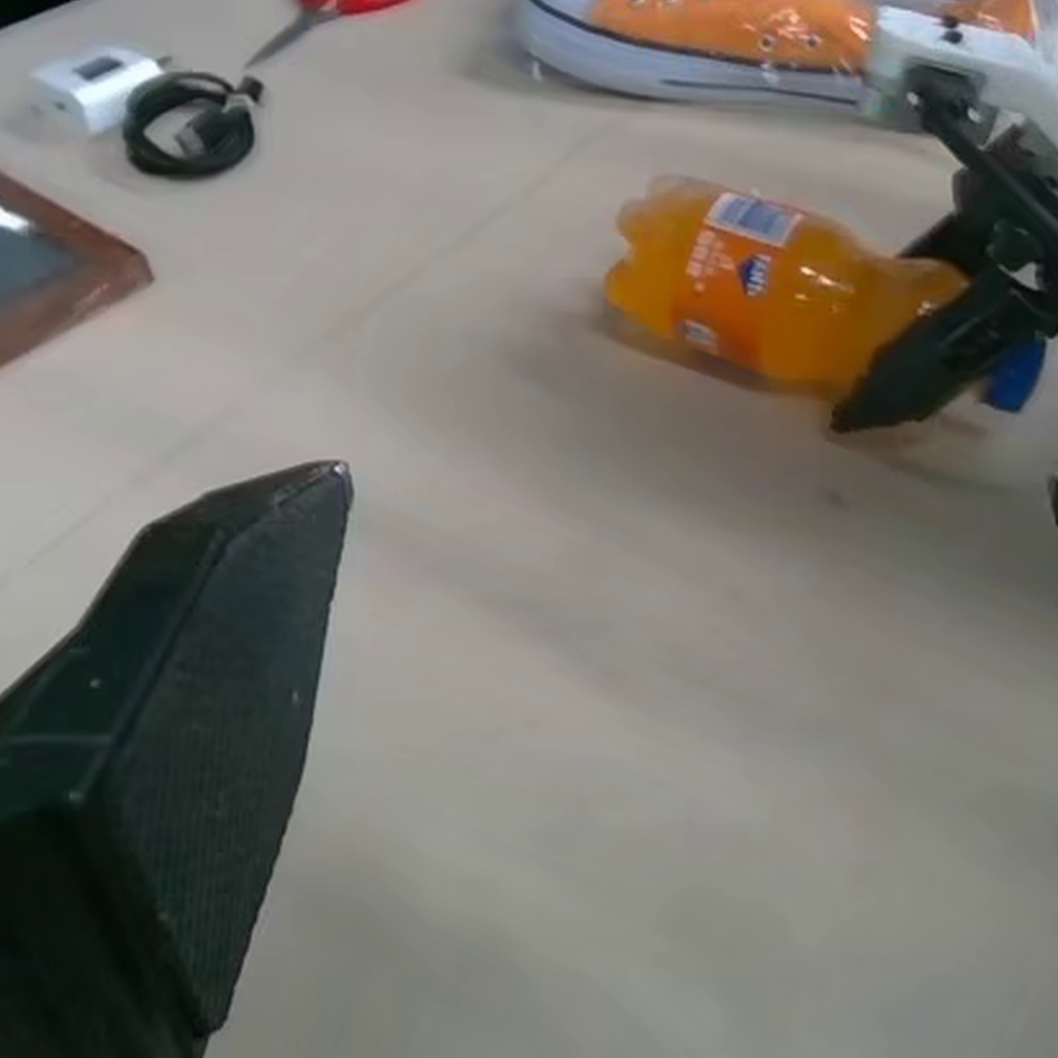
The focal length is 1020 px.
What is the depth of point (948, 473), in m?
0.331
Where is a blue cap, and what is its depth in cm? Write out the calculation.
Location: (1018, 371)
Endpoints: (998, 408), (1033, 339)
Apparent size = sqrt((1033 - 998)**2 + (408 - 339)**2) = 77 px
Physical size ~ 2.4 cm
Depth = focal length * physical size / apparent size = 1020 * 2.4 / 77 = 31.8 cm
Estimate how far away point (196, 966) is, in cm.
6.6
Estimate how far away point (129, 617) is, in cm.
6.6
